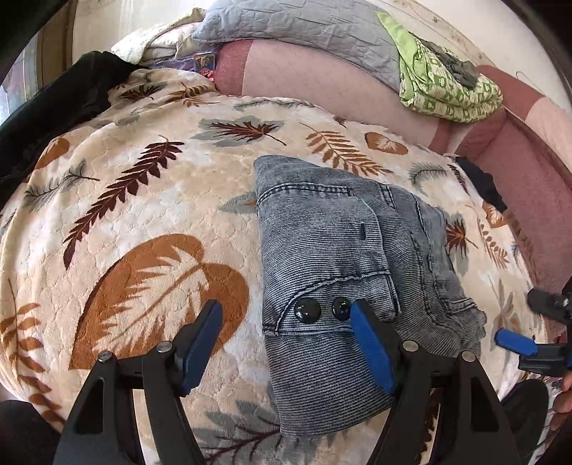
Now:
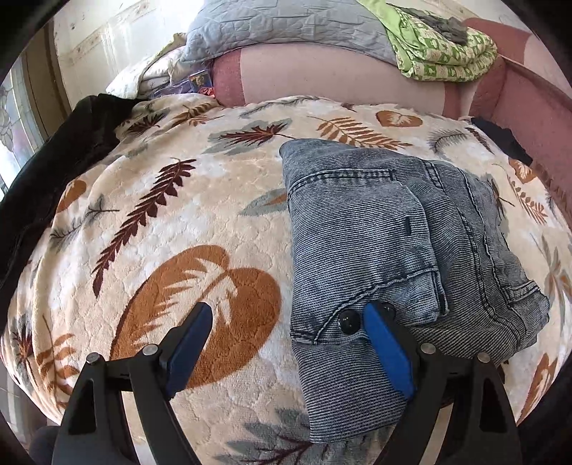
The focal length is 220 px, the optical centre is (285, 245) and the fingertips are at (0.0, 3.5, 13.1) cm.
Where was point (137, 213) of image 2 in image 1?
[117, 187]
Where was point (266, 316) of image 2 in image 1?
[234, 313]
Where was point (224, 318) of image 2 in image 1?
[194, 310]
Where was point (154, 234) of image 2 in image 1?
[132, 212]
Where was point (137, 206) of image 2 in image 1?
[118, 179]
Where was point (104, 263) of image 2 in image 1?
[77, 233]
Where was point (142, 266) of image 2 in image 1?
[116, 244]
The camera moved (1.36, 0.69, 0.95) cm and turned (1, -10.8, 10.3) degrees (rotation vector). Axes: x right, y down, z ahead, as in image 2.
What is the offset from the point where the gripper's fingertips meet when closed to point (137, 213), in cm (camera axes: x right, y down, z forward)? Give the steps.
Match in image 1: (117, 187)
Lens distortion: too large to triangulate
Depth ~ 21.5 cm
Right of the camera ~ -17.5 cm
Down from the camera ~ -3.8 cm
Offset = (right, down, depth) - fingertips = (-17.5, -3.8, 21.5) - (0.0, 3.5, 13.1) = (-17.5, -7.3, 8.4) cm
Between the fingers? no
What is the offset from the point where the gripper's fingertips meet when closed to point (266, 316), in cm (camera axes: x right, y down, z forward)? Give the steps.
Match in image 1: (234, 313)
Lens distortion: too large to triangulate
Depth ~ 14.0 cm
Right of the camera ~ -1.2 cm
Down from the camera ~ 4.7 cm
Offset = (right, down, depth) - fingertips = (-1.2, 4.7, 14.0) - (0.0, 3.5, 13.1) = (-1.2, 1.2, 0.9) cm
Between the fingers? maybe
